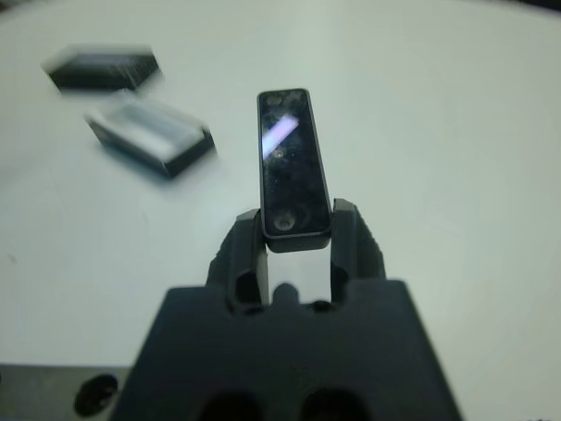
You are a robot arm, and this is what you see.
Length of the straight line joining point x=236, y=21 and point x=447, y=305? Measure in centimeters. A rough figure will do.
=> About 48 centimeters.
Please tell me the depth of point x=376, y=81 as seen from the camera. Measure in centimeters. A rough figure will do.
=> 30 centimeters or so.
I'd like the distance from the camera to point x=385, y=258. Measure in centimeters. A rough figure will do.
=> Close to 17 centimeters.
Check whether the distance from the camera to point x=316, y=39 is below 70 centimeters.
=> Yes
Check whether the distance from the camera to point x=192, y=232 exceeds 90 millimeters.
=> Yes
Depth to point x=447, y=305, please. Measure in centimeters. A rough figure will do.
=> The depth is 14 centimeters.
